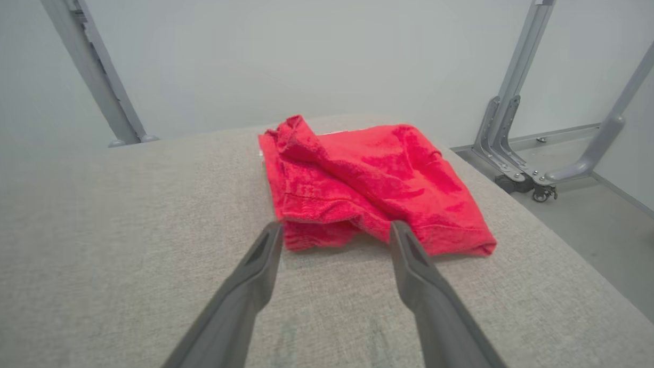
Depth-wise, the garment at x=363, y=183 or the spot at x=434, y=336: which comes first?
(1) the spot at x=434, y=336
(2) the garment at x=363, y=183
1
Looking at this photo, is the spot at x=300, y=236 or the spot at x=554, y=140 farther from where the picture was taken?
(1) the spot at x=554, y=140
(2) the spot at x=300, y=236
1
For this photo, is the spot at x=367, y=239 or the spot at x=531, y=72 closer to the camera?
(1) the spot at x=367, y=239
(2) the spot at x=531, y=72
1
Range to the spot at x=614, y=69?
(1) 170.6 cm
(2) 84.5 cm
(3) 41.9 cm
2
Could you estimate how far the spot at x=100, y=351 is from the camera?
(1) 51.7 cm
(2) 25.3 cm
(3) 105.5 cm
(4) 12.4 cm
4
